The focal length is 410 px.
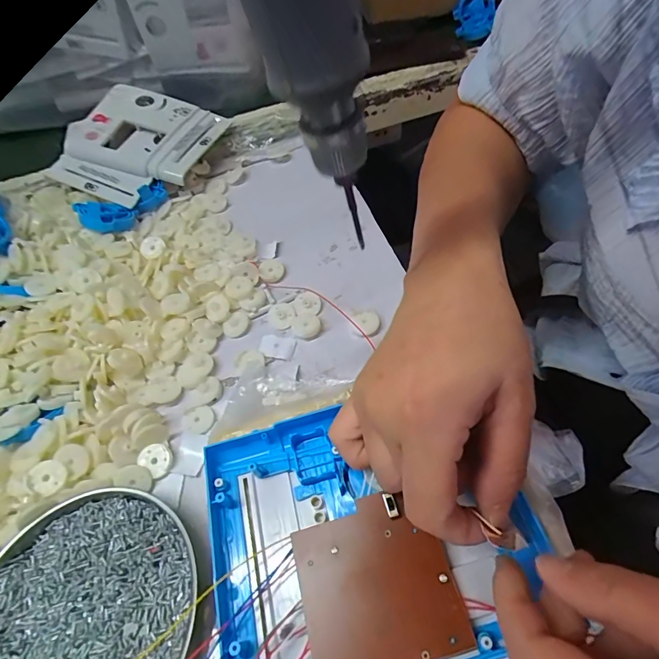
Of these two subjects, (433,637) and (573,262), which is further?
(573,262)

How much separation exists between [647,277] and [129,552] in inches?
12.61

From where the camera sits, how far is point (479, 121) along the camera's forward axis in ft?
0.990

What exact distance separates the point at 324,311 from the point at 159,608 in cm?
22.5

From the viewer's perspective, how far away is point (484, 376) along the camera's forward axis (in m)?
0.167

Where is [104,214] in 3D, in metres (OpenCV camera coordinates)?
(-0.216, -0.111, 0.398)

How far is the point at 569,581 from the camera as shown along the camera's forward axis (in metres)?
0.152

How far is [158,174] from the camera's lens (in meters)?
0.431

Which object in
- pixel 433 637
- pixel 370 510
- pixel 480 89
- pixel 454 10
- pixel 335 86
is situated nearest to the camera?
pixel 335 86

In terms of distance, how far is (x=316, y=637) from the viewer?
19.3 centimetres

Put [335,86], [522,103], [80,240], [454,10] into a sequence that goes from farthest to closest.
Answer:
[454,10]
[80,240]
[522,103]
[335,86]

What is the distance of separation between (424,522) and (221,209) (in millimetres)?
370

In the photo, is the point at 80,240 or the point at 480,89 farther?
the point at 80,240

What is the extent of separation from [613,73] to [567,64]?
24 millimetres

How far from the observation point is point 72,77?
0.515m

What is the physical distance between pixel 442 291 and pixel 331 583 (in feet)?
0.503

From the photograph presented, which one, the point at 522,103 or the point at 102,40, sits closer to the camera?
the point at 522,103

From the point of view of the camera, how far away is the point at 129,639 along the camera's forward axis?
22.5cm

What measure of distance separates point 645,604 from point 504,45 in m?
0.302

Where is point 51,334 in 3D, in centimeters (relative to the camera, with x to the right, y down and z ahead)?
(-21.6, 0.4, 32.0)

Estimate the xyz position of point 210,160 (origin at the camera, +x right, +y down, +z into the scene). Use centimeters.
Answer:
(-13.9, -19.8, 48.4)

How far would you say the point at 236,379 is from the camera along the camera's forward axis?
32.0 cm

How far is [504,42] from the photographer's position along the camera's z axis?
0.871 feet
